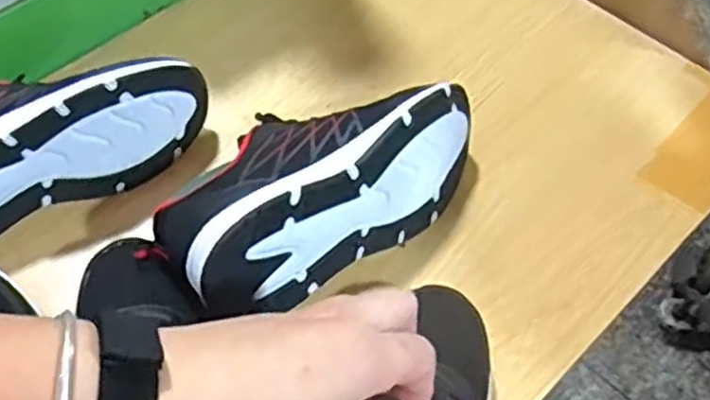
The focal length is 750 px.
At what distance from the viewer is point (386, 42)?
0.678 m

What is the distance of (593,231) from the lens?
22.58 inches

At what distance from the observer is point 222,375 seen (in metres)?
0.279

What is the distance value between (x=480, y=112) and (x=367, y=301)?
1.081 feet

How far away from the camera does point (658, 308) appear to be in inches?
54.06

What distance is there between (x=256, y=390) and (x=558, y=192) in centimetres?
37.8

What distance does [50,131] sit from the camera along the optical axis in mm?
505

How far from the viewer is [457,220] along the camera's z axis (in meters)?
0.576

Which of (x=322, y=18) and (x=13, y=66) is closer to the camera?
(x=13, y=66)

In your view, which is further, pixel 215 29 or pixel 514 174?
pixel 215 29

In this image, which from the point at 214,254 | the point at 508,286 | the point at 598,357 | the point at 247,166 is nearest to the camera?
the point at 214,254

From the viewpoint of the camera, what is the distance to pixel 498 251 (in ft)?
1.843

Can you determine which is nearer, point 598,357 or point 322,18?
point 322,18

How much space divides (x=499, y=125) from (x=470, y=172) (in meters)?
0.058

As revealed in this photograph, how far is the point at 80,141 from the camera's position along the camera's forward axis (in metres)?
0.523

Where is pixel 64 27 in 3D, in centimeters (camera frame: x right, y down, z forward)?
(-24.8, -14.7, 62.7)

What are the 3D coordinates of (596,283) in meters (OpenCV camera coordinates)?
(0.174, 0.060, 0.548)

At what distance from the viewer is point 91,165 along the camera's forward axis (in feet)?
1.776

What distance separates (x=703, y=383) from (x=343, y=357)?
47.78 inches

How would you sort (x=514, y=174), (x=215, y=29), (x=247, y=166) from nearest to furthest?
1. (x=247, y=166)
2. (x=514, y=174)
3. (x=215, y=29)

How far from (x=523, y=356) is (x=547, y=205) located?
0.131 meters

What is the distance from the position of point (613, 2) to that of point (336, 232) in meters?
0.403

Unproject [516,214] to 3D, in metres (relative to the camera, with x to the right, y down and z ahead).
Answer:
(0.124, 0.011, 0.582)
